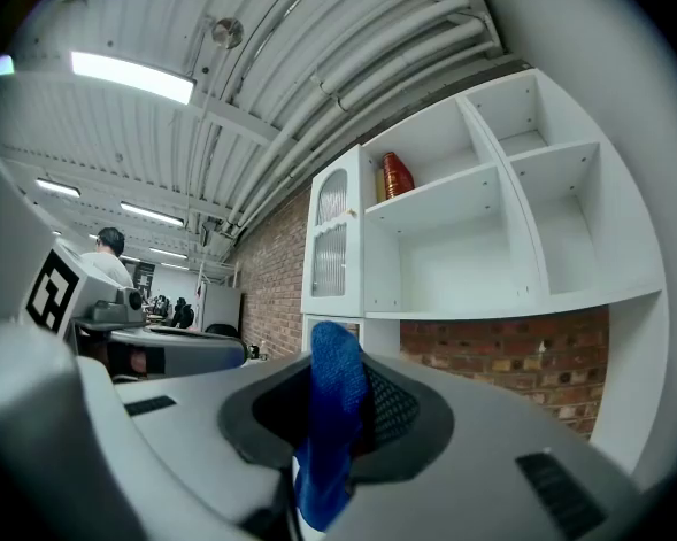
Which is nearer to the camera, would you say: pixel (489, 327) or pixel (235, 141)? Pixel (489, 327)
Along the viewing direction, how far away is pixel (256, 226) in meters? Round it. Roughly 2.6 m
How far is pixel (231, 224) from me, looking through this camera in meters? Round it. Roughly 2.6 m
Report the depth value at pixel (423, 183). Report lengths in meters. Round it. Roughly 0.6 m
